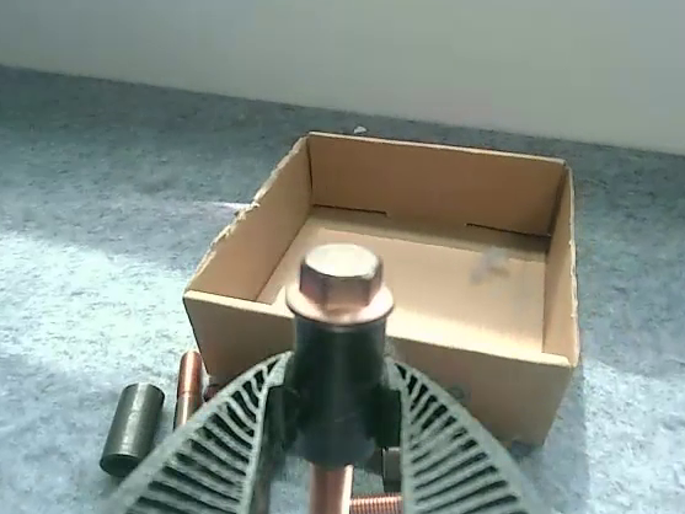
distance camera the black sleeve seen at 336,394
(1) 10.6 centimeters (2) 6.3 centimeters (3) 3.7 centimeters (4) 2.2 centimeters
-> 1
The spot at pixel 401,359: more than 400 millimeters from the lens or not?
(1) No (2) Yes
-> 1
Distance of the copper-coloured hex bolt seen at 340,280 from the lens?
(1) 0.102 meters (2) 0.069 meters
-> 1
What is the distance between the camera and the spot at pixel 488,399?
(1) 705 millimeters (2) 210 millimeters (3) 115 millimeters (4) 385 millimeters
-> 2
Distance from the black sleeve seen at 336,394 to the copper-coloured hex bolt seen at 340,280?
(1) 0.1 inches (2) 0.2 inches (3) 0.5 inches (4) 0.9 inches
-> 4
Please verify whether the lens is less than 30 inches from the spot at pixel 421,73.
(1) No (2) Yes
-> 2
